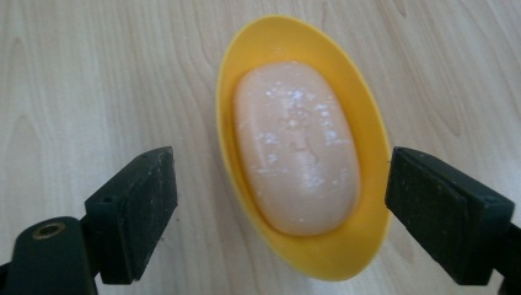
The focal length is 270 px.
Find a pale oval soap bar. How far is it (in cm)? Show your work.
Position in the image: (291, 127)
Edges: (268, 64), (324, 231)
Size in pixels = √((324 - 268)² + (231 - 64)²) = 176 px
Real size ≈ 9.1 cm
Depth = focal length × real size / size in pixels = 270 × 9.1 / 176 = 14.0 cm
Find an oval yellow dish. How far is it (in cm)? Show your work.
Position in the image: (329, 255)
Edges: (262, 17), (348, 276)
Size in pixels = √((348 - 262)² + (276 - 17)²) = 273 px
Real size ≈ 13.5 cm
Depth = focal length × real size / size in pixels = 270 × 13.5 / 273 = 13.4 cm
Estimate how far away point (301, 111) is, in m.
0.134
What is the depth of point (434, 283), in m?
0.162
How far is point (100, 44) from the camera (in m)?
0.191
